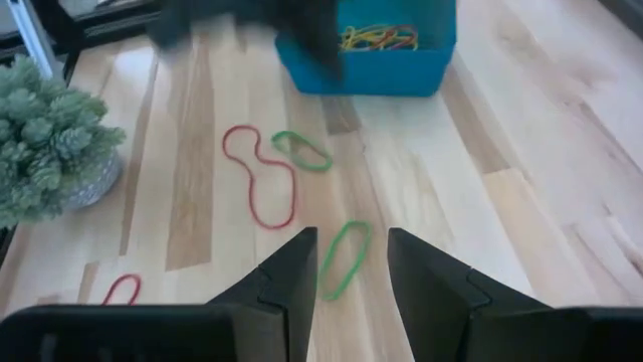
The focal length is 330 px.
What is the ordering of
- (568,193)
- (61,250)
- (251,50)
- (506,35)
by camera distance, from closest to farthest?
1. (568,193)
2. (61,250)
3. (506,35)
4. (251,50)

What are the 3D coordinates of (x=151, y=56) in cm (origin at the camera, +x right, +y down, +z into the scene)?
(-25.8, -18.9, 48.5)

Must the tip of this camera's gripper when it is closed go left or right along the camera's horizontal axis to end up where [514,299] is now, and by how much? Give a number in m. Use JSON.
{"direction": "right", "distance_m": 0.026}

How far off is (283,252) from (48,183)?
287 mm

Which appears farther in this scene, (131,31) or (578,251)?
(131,31)

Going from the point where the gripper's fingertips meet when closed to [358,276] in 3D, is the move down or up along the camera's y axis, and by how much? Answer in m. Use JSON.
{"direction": "down", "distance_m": 0.060}

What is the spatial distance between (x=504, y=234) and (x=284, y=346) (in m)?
0.270

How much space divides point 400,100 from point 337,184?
0.127 metres

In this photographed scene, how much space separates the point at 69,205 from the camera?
12.50 inches

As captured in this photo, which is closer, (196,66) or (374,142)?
(374,142)

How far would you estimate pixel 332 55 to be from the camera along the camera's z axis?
0.716ft

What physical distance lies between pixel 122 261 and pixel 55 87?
0.172 metres

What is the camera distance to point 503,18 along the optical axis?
1.338 feet

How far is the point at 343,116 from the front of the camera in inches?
14.49

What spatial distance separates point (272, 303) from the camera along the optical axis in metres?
0.059

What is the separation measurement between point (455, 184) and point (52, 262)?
0.410 metres

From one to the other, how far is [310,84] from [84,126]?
227 mm

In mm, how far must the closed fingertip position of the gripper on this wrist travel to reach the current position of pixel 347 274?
181

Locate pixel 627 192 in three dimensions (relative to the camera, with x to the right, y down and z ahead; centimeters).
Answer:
(26.0, 0.8, 27.7)

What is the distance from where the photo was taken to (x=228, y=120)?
0.393 metres

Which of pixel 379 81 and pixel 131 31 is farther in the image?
pixel 131 31

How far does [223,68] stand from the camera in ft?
1.453

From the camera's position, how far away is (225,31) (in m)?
0.487

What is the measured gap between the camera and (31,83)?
0.280 meters

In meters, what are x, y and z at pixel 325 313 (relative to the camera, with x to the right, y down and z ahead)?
(0.001, 0.106, 0.266)

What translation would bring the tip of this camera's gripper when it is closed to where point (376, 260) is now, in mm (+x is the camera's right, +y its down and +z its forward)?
(35, 49, 172)

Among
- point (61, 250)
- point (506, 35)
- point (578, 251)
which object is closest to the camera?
point (578, 251)
